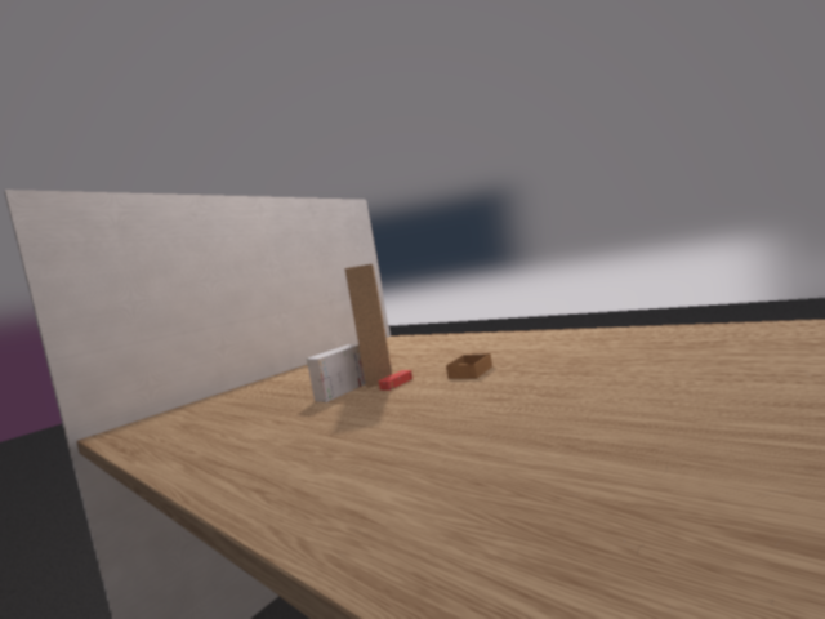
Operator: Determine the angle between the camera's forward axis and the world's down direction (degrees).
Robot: 85
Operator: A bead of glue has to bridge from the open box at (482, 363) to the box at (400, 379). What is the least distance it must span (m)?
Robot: 0.084
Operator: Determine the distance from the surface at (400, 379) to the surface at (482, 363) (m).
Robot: 0.171
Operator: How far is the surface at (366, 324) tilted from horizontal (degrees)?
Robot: 90
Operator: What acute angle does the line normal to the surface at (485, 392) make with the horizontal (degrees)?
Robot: 90
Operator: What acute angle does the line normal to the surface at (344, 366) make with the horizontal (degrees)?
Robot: 0
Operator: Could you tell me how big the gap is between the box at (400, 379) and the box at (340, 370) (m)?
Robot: 0.071
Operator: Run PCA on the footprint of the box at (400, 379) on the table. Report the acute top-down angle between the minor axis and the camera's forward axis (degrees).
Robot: 52
